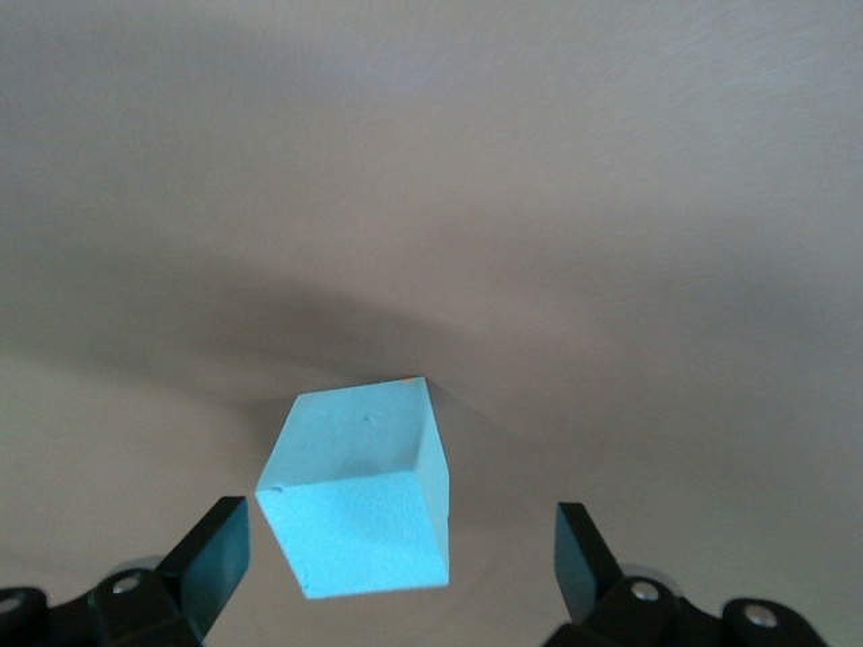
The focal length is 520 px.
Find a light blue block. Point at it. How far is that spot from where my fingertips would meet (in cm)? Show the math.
Where the fingertips would meet: at (402, 526), depth: about 16.4 cm
Light blue block: at (352, 492), depth: about 17.5 cm
Ahead = object depth - fingertip depth = 17.5 - 16.4 = 1.1 cm
Right of the fingertips: about -1.8 cm
Down from the fingertips: about -0.7 cm
Straight-line distance = sqrt(ahead^2 + right^2 + down^2) = sqrt(1.1^2 + (-1.8)^2 + (-0.7)^2) = 2.2 cm
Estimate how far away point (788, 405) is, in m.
0.222
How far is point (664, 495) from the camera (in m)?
0.247
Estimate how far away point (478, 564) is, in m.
0.272
